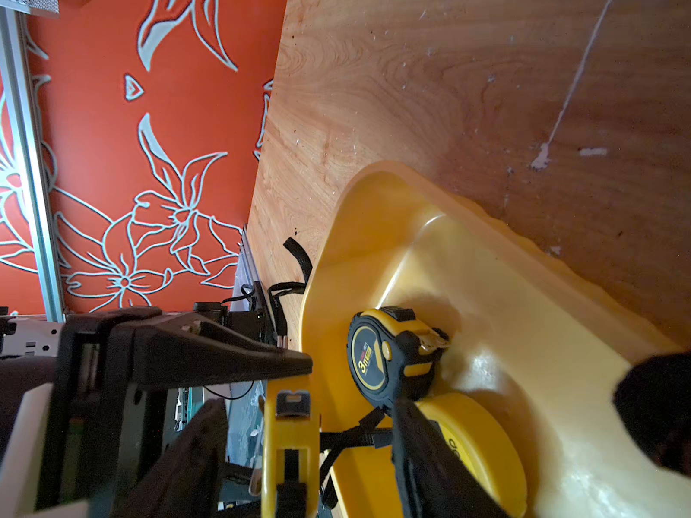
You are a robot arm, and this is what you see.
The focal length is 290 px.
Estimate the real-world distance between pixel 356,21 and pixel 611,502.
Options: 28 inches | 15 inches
15 inches
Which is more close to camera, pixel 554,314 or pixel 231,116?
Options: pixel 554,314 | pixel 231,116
pixel 554,314
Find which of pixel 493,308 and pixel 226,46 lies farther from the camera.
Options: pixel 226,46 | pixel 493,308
pixel 226,46
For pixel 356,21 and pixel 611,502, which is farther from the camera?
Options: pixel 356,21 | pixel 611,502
pixel 356,21
